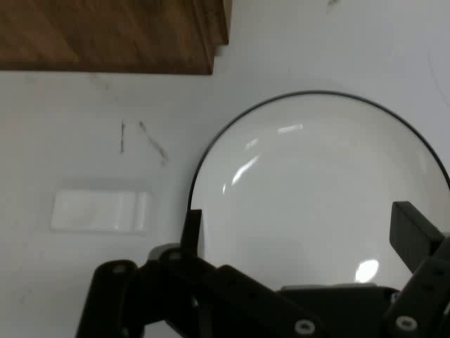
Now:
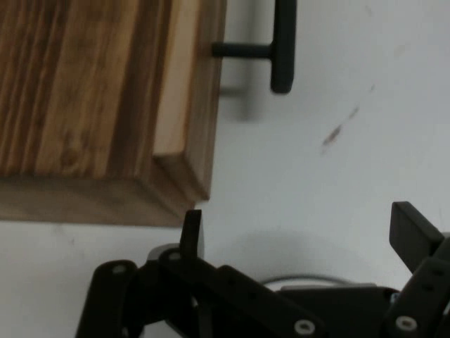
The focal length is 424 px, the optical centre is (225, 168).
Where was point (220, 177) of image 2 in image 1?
[238, 36]
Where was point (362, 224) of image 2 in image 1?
[360, 70]
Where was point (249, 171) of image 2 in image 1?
[263, 31]
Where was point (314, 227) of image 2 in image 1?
[319, 73]
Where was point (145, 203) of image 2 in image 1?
[182, 19]
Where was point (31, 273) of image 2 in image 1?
[76, 111]
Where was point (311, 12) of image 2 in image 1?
out of view
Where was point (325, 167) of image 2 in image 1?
[329, 27]
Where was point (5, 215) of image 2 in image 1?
[54, 58]
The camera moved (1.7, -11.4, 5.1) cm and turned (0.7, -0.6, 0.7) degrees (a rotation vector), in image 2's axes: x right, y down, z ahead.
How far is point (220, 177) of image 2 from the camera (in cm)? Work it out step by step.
Same point in image 1: (238, 36)
Lens distortion: small
Corrected for the turn = (238, 36) rotated by (-0.7, 0.6, -0.7) degrees = (241, 41)
Disparity in y = 41 - 177 = -136 px
Pixels from centre = 41 - 168 = -127 px
Depth = (focal length * move down - pixels from centre * move ahead) / disparity = (424 * (-11.4) - (-127) * 5.1) / (-136) = (-4833.6 - (-647.7)) / (-136) = -4185.9 / (-136) = 30.8 cm
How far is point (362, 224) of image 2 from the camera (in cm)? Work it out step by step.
Same point in image 1: (360, 70)
Lens distortion: small
Corrected for the turn = (360, 70) rotated by (-0.7, 0.6, -0.7) degrees = (363, 73)
Disparity in y = 73 - 224 = -151 px
Pixels from centre = 73 - 168 = -95 px
Depth = (focal length * move down - pixels from centre * move ahead) / disparity = (424 * (-11.4) - (-95) * 5.1) / (-151) = (-4833.6 - (-484.5)) / (-151) = -4349.1 / (-151) = 28.8 cm
